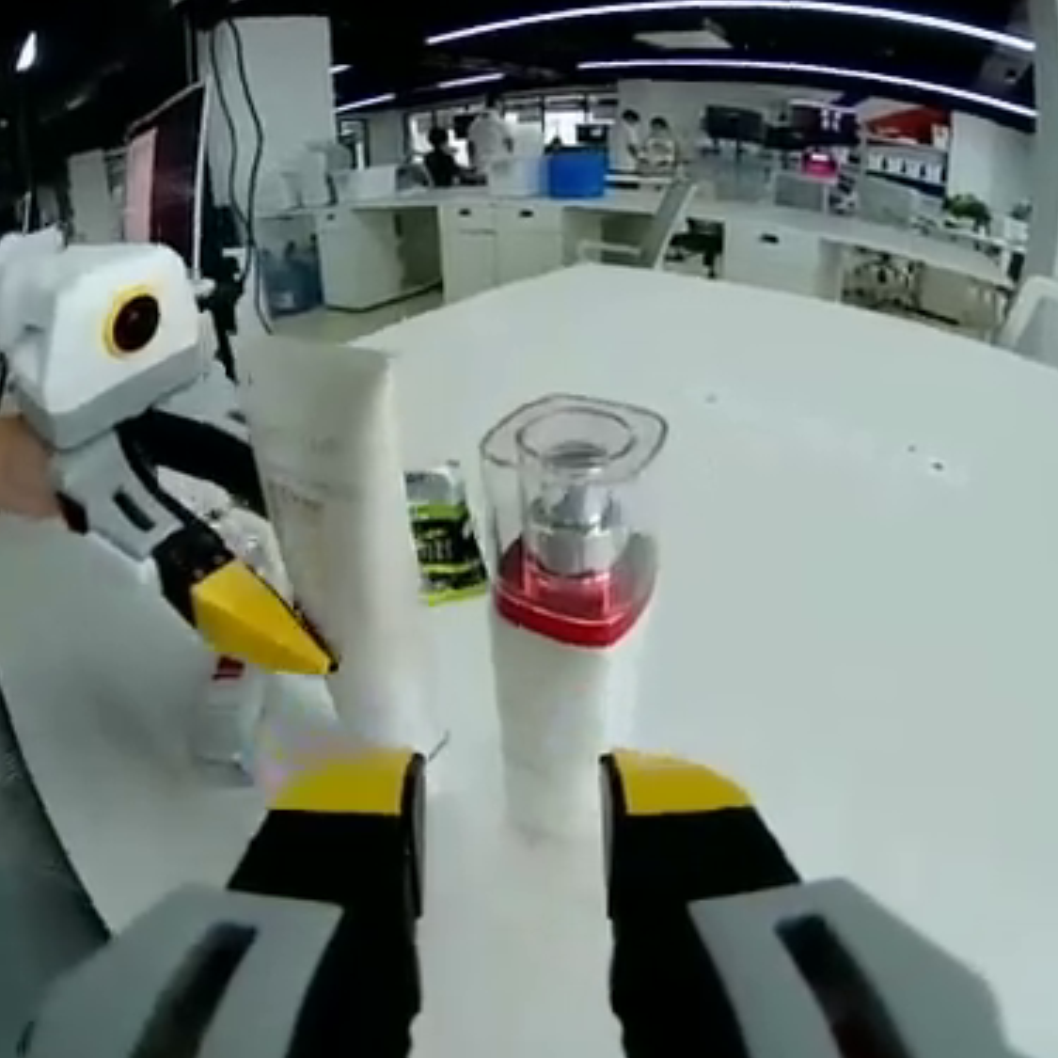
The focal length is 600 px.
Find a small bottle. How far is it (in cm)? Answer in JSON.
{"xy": [565, 464], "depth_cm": 13.5}
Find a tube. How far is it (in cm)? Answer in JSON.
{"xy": [314, 396], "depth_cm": 14.8}
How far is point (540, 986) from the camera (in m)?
0.152
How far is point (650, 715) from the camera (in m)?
0.256
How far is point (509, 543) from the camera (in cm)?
15.6
